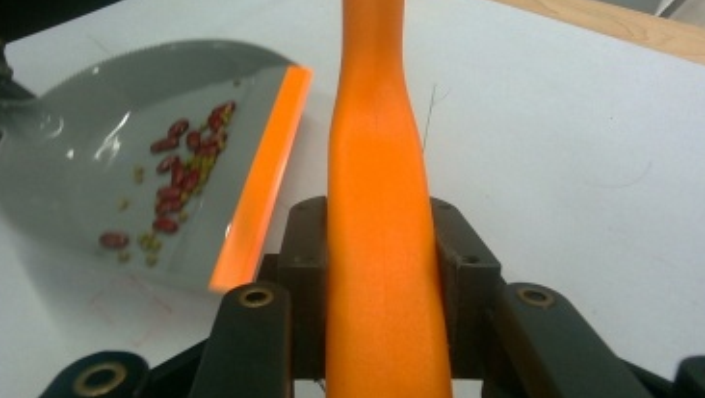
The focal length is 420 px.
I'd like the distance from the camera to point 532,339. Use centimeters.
Its depth is about 6 cm.
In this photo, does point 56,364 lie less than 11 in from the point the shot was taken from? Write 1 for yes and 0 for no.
1
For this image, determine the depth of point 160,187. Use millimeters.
Approximately 244 mm.
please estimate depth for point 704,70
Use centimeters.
That's 32 cm.
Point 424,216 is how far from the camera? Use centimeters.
I'd say 9 cm.
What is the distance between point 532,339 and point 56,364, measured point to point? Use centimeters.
Around 22 cm, point to point.
